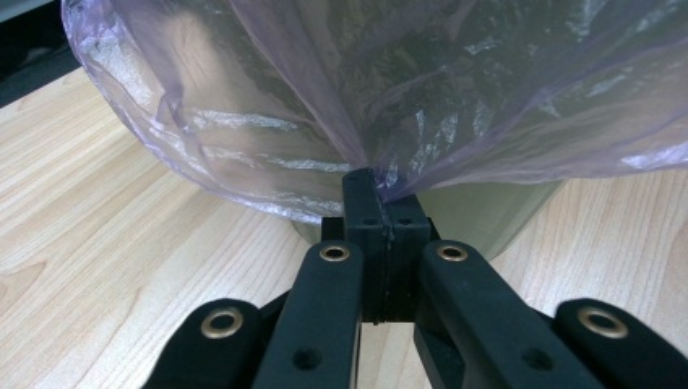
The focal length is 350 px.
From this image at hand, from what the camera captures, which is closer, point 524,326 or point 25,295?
point 524,326

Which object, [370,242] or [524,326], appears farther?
[370,242]

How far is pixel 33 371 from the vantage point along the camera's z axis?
16.2 cm

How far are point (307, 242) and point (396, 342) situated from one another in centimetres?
7.1

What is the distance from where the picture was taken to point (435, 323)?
75 millimetres

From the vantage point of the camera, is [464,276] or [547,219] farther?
[547,219]

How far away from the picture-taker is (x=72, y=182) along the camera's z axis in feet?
0.78

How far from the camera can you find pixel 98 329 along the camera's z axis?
0.567ft

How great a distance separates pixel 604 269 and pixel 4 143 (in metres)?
0.41

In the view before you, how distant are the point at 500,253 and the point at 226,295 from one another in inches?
5.71

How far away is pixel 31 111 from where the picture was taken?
29.3 cm

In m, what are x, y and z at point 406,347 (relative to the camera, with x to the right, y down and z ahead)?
(0.029, 0.070, 0.161)

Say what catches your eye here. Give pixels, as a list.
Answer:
- bin wall [477, 216]
- bag [406, 89]

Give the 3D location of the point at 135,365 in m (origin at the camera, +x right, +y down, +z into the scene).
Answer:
(-0.097, 0.079, 0.162)

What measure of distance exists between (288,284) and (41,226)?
0.16 metres

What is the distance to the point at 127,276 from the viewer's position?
0.19 m

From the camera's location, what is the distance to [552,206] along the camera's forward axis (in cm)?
20.6

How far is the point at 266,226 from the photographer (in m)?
0.21
